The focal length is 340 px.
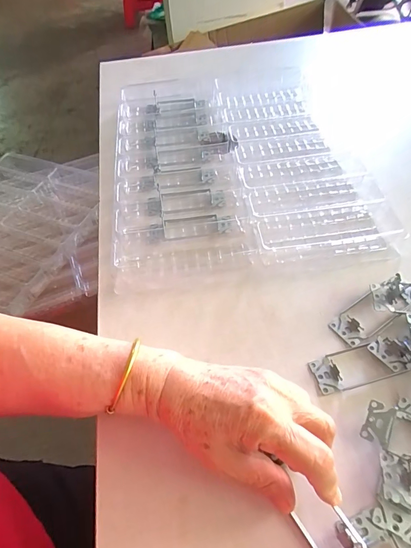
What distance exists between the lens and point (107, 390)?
27.3 cm

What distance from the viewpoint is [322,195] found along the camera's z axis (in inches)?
18.01

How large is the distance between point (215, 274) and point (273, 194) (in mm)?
146

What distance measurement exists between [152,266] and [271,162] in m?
0.235

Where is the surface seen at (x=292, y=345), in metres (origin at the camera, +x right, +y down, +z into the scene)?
(0.088, 0.072, 0.343)

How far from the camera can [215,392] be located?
0.251 metres

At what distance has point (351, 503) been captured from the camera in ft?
0.853

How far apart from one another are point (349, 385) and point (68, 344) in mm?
257

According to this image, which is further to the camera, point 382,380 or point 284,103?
point 284,103

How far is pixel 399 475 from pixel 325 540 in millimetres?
77

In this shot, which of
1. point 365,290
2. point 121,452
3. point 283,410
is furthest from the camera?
point 365,290

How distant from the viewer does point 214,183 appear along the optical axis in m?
0.495

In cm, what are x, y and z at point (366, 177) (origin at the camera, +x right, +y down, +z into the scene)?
(21.3, -12.6, 44.8)

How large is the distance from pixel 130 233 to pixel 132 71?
0.527m

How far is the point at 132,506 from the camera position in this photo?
0.882 feet

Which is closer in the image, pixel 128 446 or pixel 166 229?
pixel 128 446

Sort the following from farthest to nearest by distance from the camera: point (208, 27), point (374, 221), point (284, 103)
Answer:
point (208, 27)
point (284, 103)
point (374, 221)

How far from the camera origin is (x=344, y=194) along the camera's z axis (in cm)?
45.3

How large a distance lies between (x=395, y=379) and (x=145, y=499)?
24.3 centimetres

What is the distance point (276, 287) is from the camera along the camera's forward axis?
15.10 inches

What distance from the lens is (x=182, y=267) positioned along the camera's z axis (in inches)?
16.29

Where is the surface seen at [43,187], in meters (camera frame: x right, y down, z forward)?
(-0.380, -0.203, 0.810)

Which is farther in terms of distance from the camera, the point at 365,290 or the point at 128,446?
the point at 365,290
